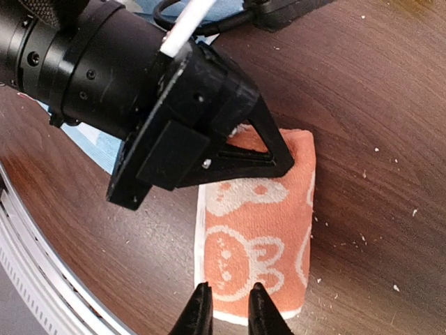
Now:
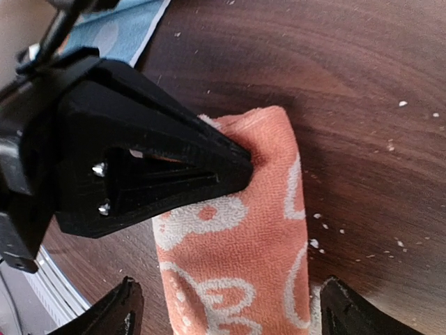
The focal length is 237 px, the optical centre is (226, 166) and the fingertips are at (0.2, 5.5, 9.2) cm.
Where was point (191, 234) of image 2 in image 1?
[249, 203]
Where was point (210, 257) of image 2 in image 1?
[261, 220]
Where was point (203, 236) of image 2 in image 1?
[258, 205]
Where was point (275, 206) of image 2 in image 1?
[304, 193]
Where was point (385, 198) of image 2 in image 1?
[357, 207]
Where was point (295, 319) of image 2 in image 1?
[301, 275]
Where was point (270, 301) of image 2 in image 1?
[290, 258]
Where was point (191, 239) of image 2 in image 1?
[249, 207]
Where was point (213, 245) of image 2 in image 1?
[264, 212]
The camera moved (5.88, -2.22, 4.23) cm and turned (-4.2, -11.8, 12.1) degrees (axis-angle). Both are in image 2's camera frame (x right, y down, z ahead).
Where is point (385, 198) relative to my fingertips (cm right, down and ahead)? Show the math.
Match in image 1: (357, 207)
Lens distortion: large, but it has little effect on this depth
Without the rotation = (357, 207) rotated by (4.2, 11.8, -12.1) degrees = (434, 156)
Shift in x = 434 − 385 = 49 px
Pixels from centre = 434 − 226 = 208 px
Depth = (focal length × move right − pixels from centre × move ahead) ÷ shift = (237 × 5.88 − 208 × 4.23) ÷ 49 = (1393.56 − 879.84) ÷ 49 = 513.72 ÷ 49 = 10.5 cm
Right of the camera ≈ 8.4 cm
Down from the camera ≈ 1.7 cm
Offset = (right, down, depth) − fingertips = (8.4, 1.7, 10.5) − (0.2, 5.5, 9.2) = (8.2, -3.8, 1.3) cm
Between the fingers? no
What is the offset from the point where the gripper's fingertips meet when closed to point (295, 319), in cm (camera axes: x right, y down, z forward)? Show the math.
Match in image 1: (301, 275)
Lens distortion: large, but it has little effect on this depth
Without the rotation = (301, 275) rotated by (4.2, 11.8, -12.1) degrees = (378, 240)
Shift in x = 378 − 295 = 83 px
Pixels from centre = 378 − 226 = 152 px
Depth = (focal length × move right − pixels from centre × move ahead) ÷ shift = (237 × 5.88 − 152 × 4.23) ÷ 83 = (1393.56 − 642.96) ÷ 83 = 750.6 ÷ 83 = 9.0 cm
Right of the camera ≈ 3.2 cm
Down from the camera ≈ 7.0 cm
Offset = (right, down, depth) − fingertips = (3.2, 7.0, 9.0) − (0.2, 5.5, 9.2) = (3.0, 1.5, -0.2) cm
Between the fingers? maybe
